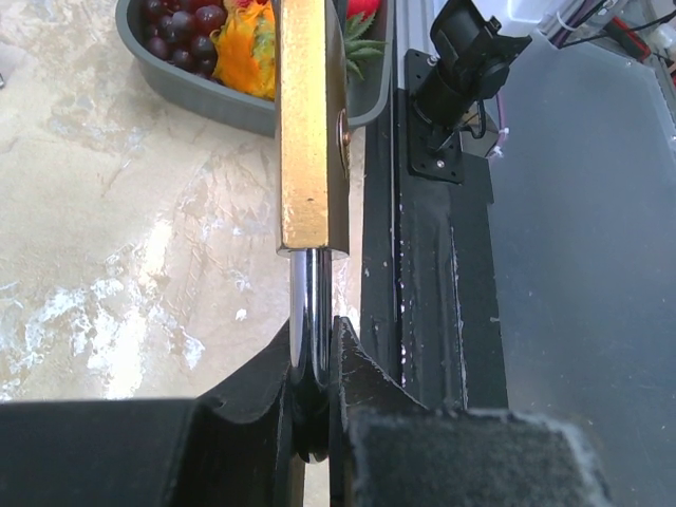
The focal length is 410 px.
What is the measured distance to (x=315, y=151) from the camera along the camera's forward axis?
0.248 feet

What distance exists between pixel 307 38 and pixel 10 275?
0.33m

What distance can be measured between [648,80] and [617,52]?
7.8cm

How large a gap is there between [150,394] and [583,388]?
41.7 cm

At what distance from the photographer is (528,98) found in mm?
602

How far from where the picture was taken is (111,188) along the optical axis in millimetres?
348

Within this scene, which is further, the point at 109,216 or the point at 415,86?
the point at 415,86

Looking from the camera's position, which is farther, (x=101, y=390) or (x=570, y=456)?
(x=101, y=390)

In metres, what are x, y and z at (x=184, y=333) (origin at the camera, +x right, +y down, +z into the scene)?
(-0.127, 0.060, 0.325)

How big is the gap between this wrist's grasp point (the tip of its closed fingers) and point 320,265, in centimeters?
6.6

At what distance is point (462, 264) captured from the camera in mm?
439

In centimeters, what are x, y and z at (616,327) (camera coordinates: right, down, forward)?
(32.0, 8.4, 48.1)

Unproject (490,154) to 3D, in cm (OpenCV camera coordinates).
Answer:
(18.6, -13.0, 52.4)

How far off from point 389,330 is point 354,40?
30.7cm

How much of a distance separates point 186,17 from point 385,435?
1.343 ft

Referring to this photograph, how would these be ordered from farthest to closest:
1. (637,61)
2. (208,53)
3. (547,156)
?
(637,61) → (547,156) → (208,53)

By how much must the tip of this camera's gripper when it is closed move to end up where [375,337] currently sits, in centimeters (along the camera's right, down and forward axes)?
(3.7, 5.0, 23.4)

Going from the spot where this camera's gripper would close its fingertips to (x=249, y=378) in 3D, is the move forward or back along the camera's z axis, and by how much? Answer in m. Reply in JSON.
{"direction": "back", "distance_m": 0.060}

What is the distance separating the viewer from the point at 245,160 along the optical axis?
0.41 m

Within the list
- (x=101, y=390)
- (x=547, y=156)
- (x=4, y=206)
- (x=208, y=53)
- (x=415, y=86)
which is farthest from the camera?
(x=547, y=156)

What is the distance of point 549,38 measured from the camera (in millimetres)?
689

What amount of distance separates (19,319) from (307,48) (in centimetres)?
32.1

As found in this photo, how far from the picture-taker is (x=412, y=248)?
1.411 feet

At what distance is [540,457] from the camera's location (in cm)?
3.1

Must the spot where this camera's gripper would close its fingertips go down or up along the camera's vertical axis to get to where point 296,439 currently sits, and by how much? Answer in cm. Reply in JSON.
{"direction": "down", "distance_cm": 1.7}

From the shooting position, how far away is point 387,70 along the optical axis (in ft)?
1.41

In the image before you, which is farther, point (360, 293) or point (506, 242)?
point (506, 242)
